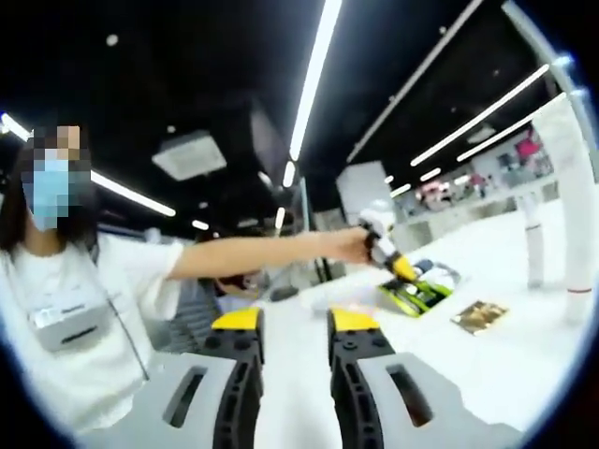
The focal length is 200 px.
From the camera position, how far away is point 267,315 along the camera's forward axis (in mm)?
455

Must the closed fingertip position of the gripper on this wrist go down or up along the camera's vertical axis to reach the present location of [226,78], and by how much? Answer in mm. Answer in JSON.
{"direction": "up", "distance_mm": 1667}

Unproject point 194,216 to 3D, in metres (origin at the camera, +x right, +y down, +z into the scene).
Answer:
(-2.750, -0.187, 4.761)

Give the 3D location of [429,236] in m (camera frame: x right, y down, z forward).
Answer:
(2.102, 0.202, 2.696)

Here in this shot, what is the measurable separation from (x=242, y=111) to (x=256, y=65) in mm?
744

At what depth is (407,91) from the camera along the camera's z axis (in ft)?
6.98

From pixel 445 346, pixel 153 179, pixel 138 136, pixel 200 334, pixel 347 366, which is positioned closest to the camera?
pixel 347 366

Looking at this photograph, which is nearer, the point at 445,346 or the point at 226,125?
the point at 445,346

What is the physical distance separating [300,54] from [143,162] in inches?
110.64

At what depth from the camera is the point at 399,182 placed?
4.59 meters

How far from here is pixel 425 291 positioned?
28.8 centimetres

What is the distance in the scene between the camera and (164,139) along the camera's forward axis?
2.18 metres

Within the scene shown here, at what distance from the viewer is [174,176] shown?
2.83 meters

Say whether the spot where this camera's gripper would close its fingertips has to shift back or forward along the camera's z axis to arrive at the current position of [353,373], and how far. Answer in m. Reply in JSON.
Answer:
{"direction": "back", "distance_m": 0.072}

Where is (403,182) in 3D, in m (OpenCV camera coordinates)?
(2.715, -1.049, 4.532)

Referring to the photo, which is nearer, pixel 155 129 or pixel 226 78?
pixel 226 78

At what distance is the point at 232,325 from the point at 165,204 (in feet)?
16.33

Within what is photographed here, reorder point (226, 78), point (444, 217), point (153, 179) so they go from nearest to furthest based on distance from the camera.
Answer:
point (226, 78) < point (444, 217) < point (153, 179)

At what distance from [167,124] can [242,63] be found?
128.1cm

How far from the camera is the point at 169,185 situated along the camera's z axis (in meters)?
3.31

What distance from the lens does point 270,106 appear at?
2299 mm

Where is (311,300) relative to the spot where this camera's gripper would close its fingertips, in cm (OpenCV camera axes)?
(2.3, 14.8, 37.0)

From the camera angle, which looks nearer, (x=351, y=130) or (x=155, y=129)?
(x=155, y=129)

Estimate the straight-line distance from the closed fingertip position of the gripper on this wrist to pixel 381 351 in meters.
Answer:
0.07

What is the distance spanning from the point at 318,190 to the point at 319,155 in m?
1.31

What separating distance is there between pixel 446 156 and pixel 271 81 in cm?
416.8

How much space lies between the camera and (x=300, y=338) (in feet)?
0.95
